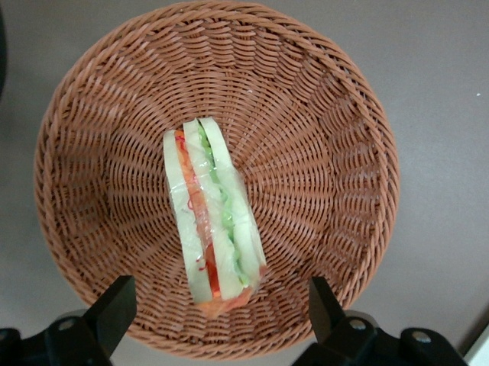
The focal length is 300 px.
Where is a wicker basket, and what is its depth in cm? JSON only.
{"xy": [321, 114], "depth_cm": 26.1}
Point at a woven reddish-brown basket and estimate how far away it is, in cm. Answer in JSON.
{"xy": [321, 137], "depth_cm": 26.9}
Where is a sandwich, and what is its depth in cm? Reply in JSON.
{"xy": [214, 221], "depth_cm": 19.2}
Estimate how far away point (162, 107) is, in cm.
26.9
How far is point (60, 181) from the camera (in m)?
0.25
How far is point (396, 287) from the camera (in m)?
0.31
